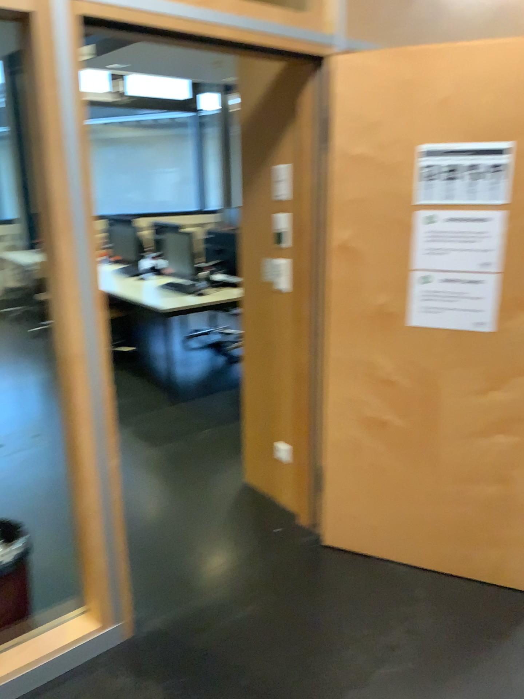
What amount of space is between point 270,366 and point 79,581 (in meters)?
1.23

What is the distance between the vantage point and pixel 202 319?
15.1 ft

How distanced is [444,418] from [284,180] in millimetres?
1165

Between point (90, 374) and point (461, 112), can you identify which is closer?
point (90, 374)

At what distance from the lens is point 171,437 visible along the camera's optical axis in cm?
372

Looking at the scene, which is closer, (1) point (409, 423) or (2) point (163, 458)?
(1) point (409, 423)

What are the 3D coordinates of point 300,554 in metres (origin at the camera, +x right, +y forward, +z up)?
(0.17, 2.54, -0.93)

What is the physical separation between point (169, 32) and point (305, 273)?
1002 millimetres

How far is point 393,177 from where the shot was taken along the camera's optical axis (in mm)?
2090

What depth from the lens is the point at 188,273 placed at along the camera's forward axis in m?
4.57

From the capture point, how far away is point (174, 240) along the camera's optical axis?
452 centimetres

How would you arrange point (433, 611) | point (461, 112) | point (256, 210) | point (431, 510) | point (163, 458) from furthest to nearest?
point (163, 458) → point (256, 210) → point (431, 510) → point (433, 611) → point (461, 112)

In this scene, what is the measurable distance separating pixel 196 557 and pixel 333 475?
27.3 inches

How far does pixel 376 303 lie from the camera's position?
223cm

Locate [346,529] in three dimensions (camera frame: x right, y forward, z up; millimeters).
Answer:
(375, 2541, -821)

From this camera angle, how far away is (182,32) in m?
1.83

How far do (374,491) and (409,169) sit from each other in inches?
51.1

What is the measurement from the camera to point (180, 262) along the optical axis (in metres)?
4.52

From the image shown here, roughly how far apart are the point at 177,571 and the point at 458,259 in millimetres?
1680

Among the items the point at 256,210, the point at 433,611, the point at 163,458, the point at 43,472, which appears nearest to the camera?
the point at 433,611

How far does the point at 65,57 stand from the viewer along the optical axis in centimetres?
159

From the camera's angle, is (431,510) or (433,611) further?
(431,510)

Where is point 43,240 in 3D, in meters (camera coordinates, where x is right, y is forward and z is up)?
(-0.63, 1.68, 0.29)
